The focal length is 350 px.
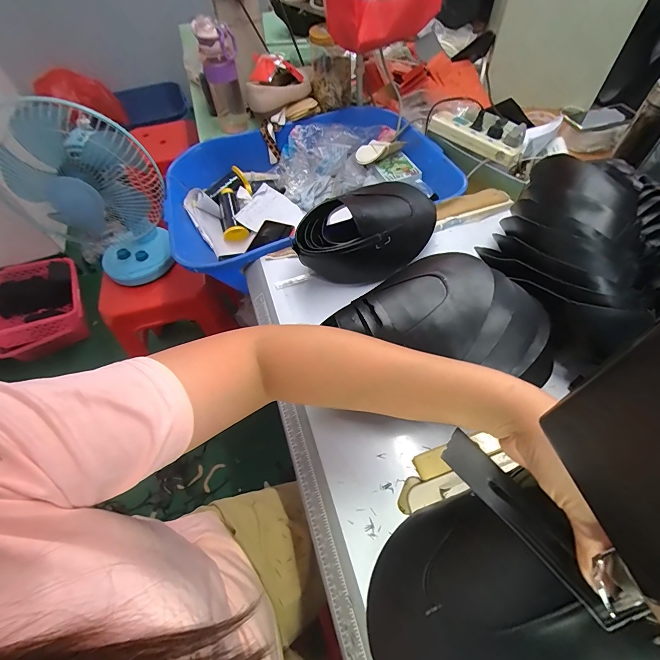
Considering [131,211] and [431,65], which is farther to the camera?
[431,65]

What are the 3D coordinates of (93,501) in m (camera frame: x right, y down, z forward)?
(-0.148, 0.107, 0.215)

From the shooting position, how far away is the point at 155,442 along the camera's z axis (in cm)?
23.0

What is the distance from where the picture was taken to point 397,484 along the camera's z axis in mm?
412

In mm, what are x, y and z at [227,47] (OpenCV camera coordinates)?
(-250, -688, 842)

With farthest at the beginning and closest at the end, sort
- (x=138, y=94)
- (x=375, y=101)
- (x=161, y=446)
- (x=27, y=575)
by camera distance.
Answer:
(x=138, y=94) → (x=375, y=101) → (x=161, y=446) → (x=27, y=575)

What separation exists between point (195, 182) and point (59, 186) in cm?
30.6

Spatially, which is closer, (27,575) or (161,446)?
(27,575)

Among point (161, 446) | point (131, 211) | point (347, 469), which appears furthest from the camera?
point (131, 211)

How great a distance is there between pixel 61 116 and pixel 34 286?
3.298 feet

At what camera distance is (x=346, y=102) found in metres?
0.988

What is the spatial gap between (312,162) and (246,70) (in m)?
0.285

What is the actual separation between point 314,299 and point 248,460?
2.657ft

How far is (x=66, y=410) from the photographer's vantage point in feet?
0.656

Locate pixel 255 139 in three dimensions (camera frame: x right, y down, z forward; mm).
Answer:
(-206, -523, 949)

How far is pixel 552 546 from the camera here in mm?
218

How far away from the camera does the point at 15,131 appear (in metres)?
0.617

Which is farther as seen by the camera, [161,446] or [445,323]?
[445,323]

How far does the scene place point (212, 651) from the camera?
0.233 metres

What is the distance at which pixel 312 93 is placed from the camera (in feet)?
3.267

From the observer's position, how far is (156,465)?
0.245 m

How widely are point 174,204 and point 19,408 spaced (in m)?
0.709

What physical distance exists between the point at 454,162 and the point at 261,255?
499 mm
